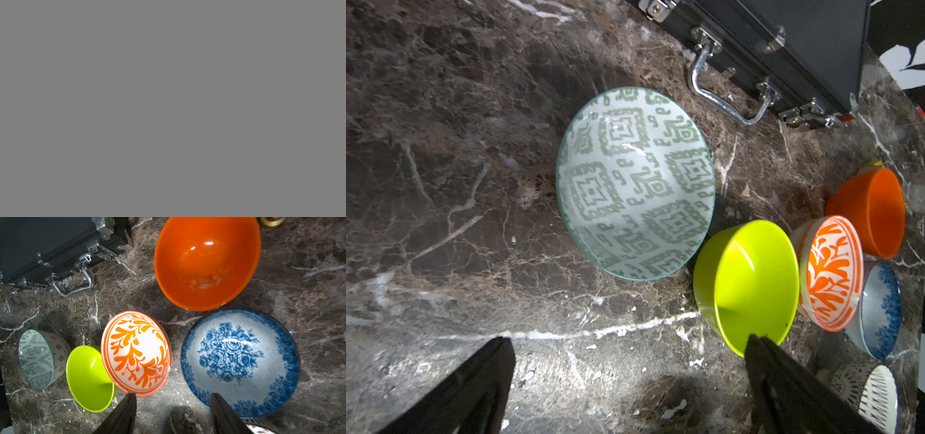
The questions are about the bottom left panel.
- I'm aiming for the blue-floral bowl located at (240,360): left or right from here?
= right
- After going 150 millimeters forward, am I still short of the blue-floral bowl located at (240,360)?
= no
